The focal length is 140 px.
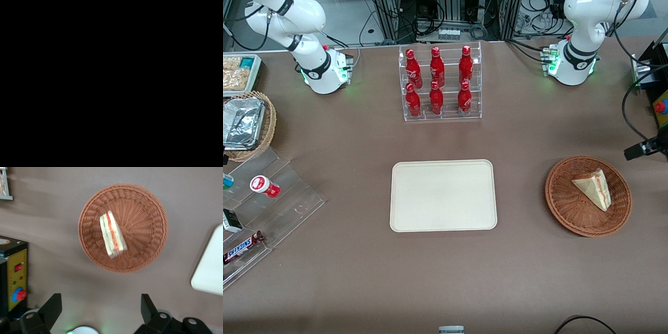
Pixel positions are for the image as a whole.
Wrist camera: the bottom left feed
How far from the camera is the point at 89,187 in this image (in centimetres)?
45.6

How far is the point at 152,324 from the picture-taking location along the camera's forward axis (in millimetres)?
92

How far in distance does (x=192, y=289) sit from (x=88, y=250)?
45.3cm

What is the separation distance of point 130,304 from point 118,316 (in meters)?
0.087

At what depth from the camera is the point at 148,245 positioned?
0.489 meters

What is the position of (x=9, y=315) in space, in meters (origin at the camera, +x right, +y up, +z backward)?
(-0.398, -0.247, -0.523)

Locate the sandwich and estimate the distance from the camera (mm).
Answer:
(112, 234), 404 mm

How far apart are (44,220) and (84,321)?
0.494 metres

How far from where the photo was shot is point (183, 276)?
541 mm

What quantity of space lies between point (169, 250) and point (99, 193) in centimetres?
32.4

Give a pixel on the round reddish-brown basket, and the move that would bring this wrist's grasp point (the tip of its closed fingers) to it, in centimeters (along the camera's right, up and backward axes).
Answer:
[146,219], offset (12.9, 16.5, -29.8)

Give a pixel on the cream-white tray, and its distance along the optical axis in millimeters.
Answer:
(210, 267), 519 millimeters

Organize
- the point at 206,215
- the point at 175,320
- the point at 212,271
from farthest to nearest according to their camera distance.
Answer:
the point at 212,271, the point at 206,215, the point at 175,320

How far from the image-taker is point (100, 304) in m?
0.610

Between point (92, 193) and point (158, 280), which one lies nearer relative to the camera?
point (92, 193)

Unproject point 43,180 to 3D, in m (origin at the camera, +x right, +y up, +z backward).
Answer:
(-0.235, 0.246, -0.458)

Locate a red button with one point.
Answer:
(21,295)

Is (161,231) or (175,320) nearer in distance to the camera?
(175,320)

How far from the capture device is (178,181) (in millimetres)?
434

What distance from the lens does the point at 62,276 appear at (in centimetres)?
57.5

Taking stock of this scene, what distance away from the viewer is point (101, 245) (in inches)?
19.83
